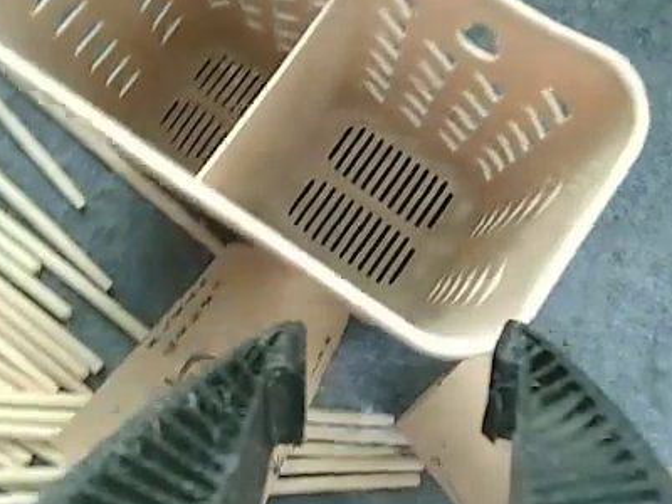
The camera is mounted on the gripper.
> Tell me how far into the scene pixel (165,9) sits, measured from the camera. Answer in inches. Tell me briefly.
Measured from the camera, pixel (165,9) is 10.6 in away.
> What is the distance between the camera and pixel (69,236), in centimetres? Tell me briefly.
Pixel (69,236) has a depth from the camera of 30.4 cm.
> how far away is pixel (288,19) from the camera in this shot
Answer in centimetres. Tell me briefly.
From where the picture was taken, pixel (288,19) is about 25.1 cm away.
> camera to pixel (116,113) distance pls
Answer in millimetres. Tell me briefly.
The estimated depth of pixel (116,113) from the camera is 287 mm.
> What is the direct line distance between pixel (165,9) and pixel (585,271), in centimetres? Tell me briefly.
The direct distance between pixel (165,9) and pixel (585,271) works out to 19.3 cm.
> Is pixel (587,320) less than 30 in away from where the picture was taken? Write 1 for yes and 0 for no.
1
